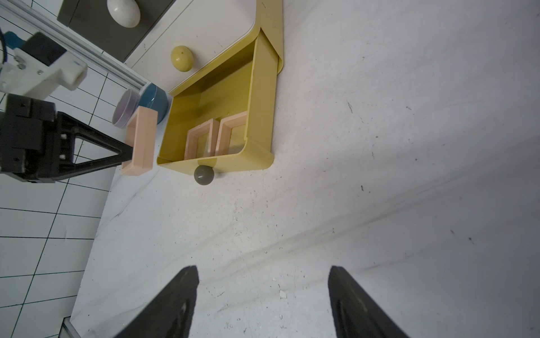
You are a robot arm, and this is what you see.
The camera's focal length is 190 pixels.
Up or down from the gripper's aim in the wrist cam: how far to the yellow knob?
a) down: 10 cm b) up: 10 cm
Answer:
b) up: 10 cm
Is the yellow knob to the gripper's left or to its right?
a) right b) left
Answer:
b) left
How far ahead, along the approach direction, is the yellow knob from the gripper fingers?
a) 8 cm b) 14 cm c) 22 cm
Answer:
c) 22 cm
